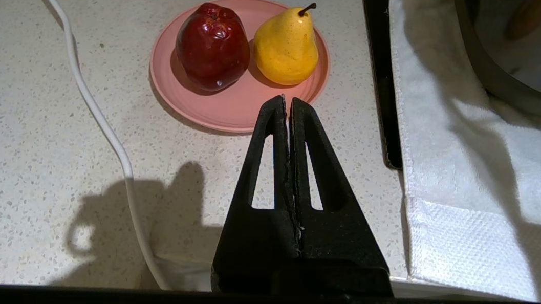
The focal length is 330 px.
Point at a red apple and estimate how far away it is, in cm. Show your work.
Location: (212, 48)
Edges: (194, 12), (233, 82)
Size in the image = √((233 − 194)² + (82 − 12)²) = 80 px
Real size ≈ 7.9 cm
Distance = focal length × real size / size in the image = 330 × 7.9 / 80 = 32.6 cm
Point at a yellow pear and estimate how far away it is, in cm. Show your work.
Location: (285, 42)
Edges: (284, 12), (287, 85)
Size in the image = √((287 − 284)² + (85 − 12)²) = 73 px
Real size ≈ 7.8 cm
Distance = focal length × real size / size in the image = 330 × 7.8 / 73 = 35.3 cm
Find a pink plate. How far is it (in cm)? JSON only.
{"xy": [223, 110], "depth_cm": 36.0}
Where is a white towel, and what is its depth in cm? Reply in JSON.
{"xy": [490, 158], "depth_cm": 33.6}
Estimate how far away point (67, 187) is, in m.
0.31
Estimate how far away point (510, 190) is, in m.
0.32
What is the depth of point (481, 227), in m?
0.30
